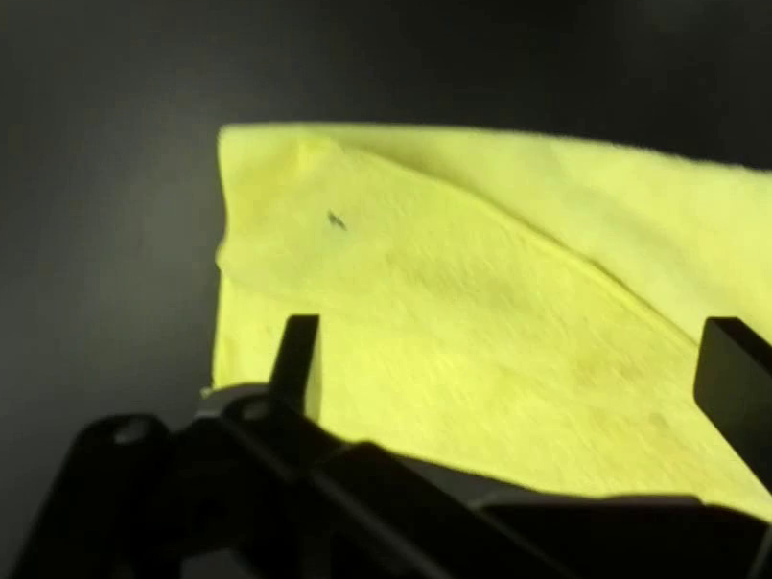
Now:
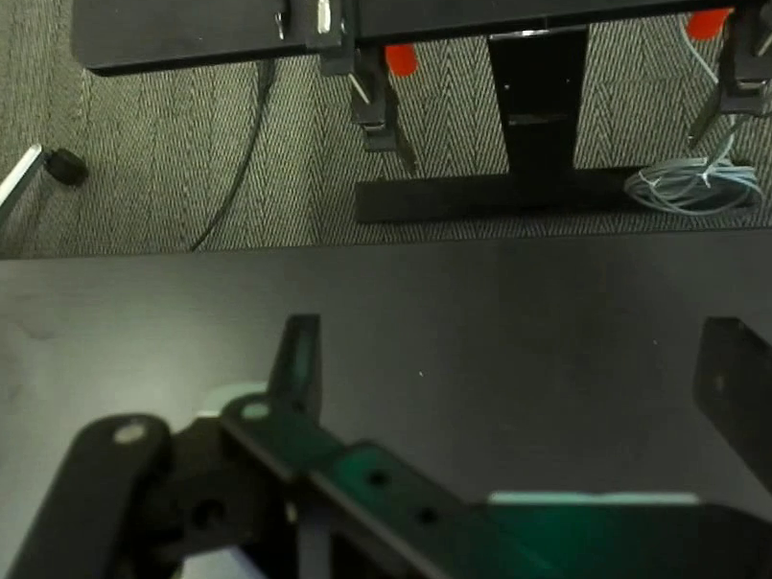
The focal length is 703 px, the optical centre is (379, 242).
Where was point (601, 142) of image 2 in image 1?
out of view
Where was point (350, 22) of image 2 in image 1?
out of view
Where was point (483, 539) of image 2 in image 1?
on the gripper
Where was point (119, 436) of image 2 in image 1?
on the gripper
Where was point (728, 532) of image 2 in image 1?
on the gripper
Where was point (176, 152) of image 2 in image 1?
out of view
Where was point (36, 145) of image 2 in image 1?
out of view
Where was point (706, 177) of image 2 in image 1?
out of view
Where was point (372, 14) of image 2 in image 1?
out of view
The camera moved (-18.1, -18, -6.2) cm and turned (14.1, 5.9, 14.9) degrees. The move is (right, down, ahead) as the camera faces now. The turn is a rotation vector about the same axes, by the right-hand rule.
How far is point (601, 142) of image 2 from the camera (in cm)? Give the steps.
In image 1: out of view, so can't triangulate
Depth ≈ 113.0 cm
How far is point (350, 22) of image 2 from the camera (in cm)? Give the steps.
In image 1: out of view, so can't triangulate
Depth ≈ 37.3 cm
